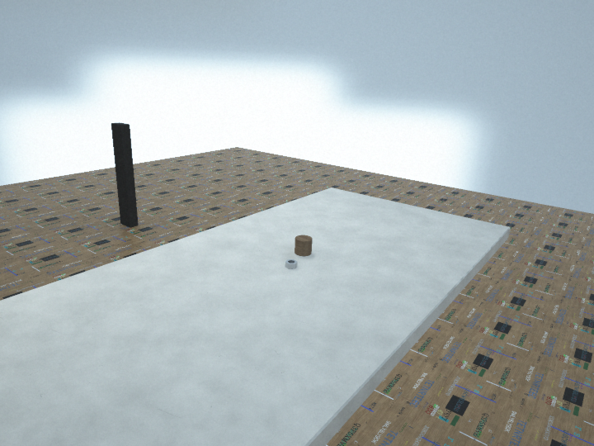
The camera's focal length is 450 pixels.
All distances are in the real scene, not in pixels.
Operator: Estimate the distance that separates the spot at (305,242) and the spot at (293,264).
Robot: about 6.5 cm
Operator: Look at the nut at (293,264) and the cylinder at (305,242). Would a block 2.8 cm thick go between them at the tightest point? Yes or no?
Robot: yes
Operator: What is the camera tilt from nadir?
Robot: about 70 degrees
